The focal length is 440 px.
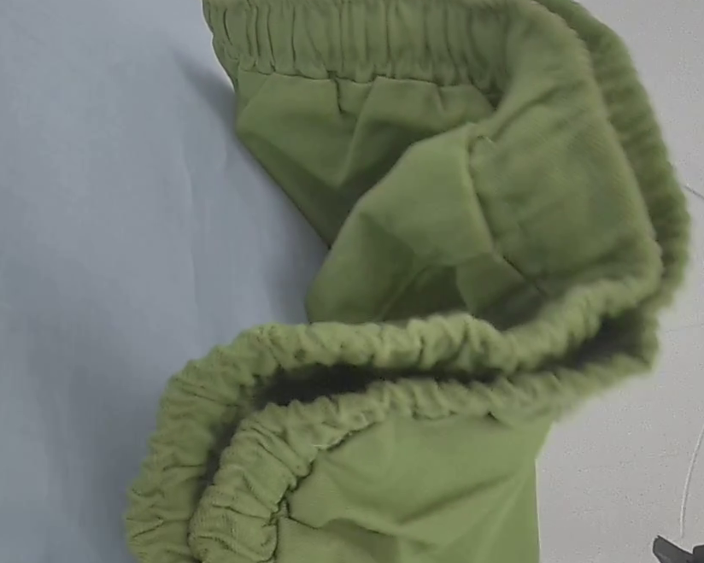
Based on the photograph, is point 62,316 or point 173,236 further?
point 173,236

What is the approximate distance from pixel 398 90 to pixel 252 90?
60 mm

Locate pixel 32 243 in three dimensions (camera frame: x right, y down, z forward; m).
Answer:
(-0.066, -0.012, 0.082)

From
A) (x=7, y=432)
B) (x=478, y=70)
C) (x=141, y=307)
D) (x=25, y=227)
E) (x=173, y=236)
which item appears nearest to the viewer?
(x=7, y=432)

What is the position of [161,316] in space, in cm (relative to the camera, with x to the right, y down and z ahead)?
(-5.0, 0.7, 11.1)

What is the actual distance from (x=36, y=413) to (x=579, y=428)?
99.9 cm

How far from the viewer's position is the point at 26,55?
99 mm

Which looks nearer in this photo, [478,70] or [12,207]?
[12,207]

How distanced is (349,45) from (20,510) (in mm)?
169

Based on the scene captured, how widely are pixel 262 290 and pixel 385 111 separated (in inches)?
3.02

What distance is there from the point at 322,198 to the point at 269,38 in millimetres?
67

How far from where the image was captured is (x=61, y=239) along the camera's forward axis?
8.9 cm

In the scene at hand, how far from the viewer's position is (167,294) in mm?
117

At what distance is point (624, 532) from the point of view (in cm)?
73.9

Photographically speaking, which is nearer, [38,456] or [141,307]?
[38,456]

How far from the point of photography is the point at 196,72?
0.599ft

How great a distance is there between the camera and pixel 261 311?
159 mm

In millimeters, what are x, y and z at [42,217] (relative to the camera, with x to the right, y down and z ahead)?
(-67, -19, 86)

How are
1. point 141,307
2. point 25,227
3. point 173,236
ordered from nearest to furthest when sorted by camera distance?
1. point 25,227
2. point 141,307
3. point 173,236

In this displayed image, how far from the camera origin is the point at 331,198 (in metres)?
0.195

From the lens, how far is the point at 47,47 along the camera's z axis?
10.7 centimetres

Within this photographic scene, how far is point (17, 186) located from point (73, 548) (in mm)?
80

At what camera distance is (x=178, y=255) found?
127mm
